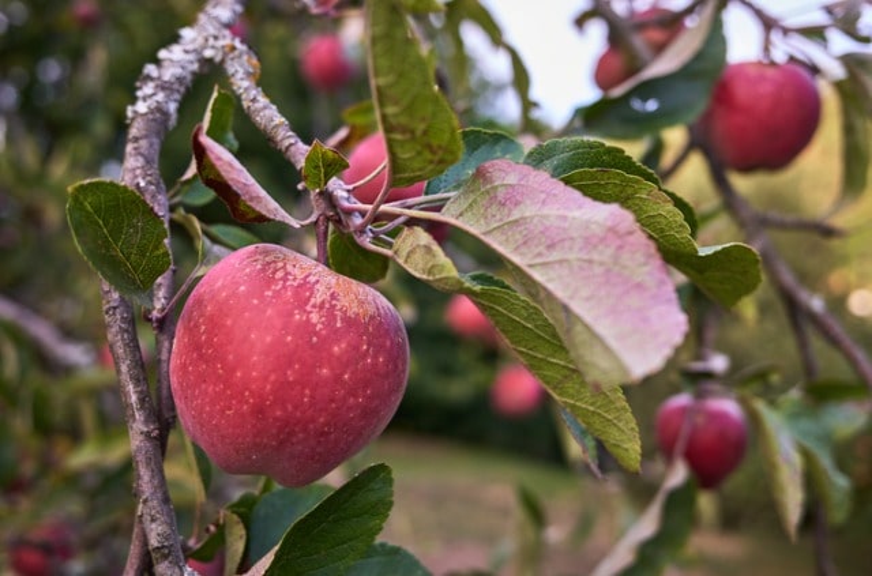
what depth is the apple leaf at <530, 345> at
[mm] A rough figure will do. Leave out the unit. 399
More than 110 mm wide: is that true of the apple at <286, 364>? No
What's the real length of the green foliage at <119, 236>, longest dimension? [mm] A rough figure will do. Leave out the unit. 45
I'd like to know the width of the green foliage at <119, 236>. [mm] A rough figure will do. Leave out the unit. 26
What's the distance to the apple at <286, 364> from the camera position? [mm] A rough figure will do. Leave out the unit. 422
